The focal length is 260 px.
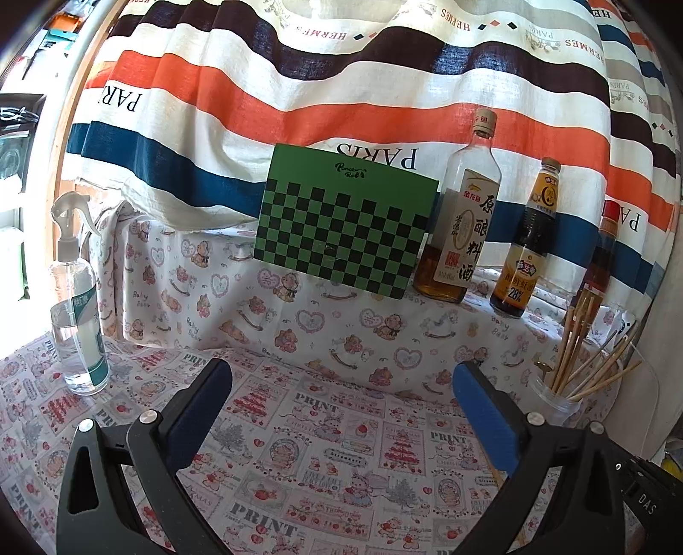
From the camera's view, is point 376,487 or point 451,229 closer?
point 376,487

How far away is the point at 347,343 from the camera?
1.058ft

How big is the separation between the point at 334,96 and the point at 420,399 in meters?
0.422

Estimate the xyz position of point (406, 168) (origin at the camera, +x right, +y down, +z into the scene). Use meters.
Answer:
(0.093, -0.163, 0.333)

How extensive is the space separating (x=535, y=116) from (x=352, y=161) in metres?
0.308

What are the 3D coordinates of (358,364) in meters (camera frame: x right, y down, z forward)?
(0.024, 0.101, 0.324)

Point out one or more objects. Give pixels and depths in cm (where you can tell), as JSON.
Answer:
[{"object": "spray bottle", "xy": [77, 308]}, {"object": "dark sauce bottle", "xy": [525, 243], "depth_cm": 29.3}, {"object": "rice wine bottle", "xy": [465, 222], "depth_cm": 27.2}, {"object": "green checkered box", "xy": [346, 231], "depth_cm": 25.9}]

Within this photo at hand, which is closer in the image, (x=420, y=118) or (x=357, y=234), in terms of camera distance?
(x=357, y=234)

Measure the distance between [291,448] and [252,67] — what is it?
1.571 ft

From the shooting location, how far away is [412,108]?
0.309 m

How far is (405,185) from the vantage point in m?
0.236

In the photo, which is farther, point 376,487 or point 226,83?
point 226,83

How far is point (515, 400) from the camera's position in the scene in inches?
12.32

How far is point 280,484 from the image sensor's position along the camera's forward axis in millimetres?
175

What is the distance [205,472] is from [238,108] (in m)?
0.427

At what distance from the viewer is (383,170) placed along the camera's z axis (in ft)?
0.768

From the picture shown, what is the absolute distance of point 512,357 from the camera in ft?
0.970

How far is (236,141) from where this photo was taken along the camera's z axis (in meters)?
0.301
